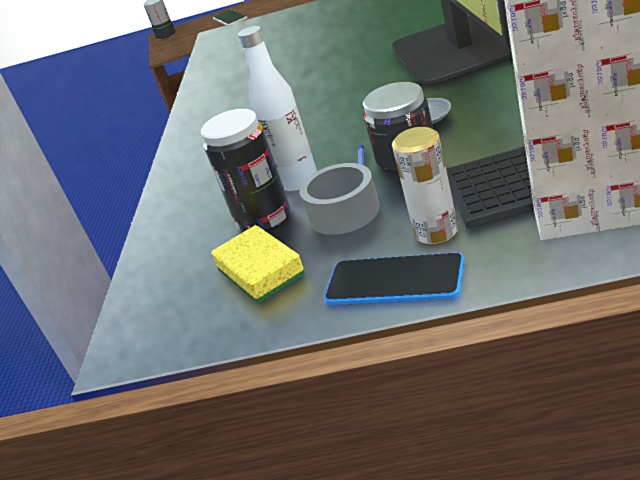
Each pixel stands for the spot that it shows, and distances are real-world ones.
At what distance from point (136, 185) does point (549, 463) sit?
3138mm

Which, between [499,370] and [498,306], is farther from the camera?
[498,306]

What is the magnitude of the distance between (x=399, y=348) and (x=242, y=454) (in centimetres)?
12.3

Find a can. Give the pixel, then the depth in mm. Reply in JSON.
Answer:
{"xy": [425, 185], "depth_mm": 876}

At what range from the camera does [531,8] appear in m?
0.73

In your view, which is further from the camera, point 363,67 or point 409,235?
point 363,67

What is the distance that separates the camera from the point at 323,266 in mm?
952

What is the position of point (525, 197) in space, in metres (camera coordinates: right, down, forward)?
(0.244, -0.050, 0.927)

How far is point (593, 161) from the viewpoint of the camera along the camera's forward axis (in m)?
0.81

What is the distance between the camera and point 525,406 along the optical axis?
0.46 meters

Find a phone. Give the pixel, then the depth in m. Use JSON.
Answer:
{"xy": [396, 279], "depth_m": 0.879}

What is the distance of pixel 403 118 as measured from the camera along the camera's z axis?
1.04 metres

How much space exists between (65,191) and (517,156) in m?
2.97

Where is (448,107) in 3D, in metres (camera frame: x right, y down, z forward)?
(0.192, -0.198, 1.171)

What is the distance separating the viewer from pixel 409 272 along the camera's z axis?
2.897ft

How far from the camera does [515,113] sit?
113.0cm

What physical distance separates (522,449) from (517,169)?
55.4 centimetres

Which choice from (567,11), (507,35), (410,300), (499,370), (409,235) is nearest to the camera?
(499,370)

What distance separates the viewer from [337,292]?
88.9cm
